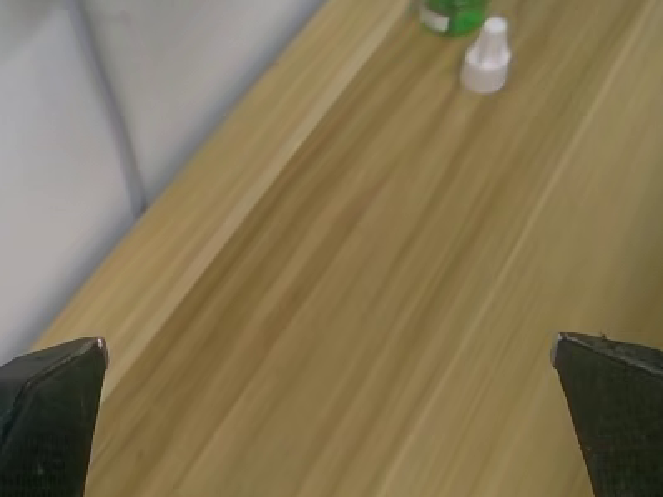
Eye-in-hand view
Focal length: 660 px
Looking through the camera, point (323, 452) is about 32 cm away.
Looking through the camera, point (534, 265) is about 37 cm away.
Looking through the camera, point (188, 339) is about 36 cm away.
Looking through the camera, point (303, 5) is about 46 cm away.
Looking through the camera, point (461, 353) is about 34 cm away.
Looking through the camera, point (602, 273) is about 37 cm away.
